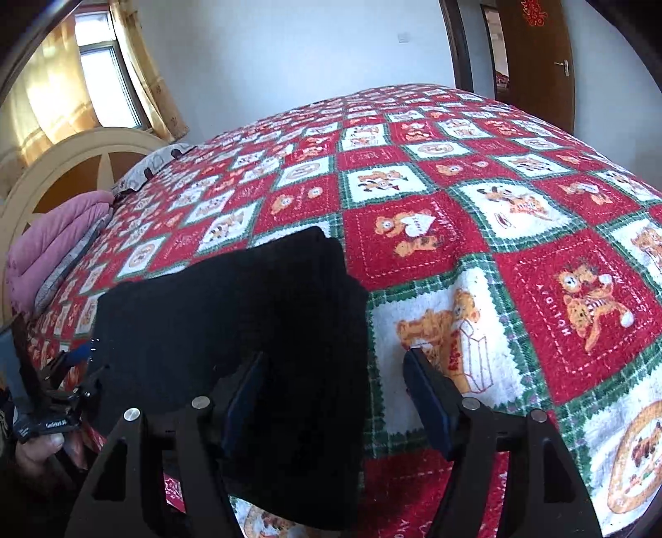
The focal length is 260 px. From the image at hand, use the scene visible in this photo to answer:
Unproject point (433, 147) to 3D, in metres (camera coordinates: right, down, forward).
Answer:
(0.144, -0.198, 0.308)

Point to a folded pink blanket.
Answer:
[54,244]

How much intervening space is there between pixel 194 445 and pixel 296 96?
2494 mm

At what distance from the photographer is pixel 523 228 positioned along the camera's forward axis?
0.449ft

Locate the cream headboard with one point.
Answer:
(62, 166)

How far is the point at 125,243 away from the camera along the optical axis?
39.4 centimetres

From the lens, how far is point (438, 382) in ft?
0.27

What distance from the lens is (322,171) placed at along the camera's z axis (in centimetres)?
31.6

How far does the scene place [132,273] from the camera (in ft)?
0.94

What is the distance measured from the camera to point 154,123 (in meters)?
1.26

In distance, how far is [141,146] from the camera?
45.60 inches

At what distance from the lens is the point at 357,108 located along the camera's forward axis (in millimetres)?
691

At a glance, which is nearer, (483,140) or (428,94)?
(483,140)

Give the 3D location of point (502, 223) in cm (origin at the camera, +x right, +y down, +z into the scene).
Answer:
(11.8, -4.3, 14.6)

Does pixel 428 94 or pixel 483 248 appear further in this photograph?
pixel 428 94

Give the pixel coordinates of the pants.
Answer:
(232, 315)

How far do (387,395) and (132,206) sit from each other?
95.3 centimetres

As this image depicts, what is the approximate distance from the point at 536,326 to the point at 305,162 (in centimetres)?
38.6

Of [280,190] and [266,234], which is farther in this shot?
[280,190]

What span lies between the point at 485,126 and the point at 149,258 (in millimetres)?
646
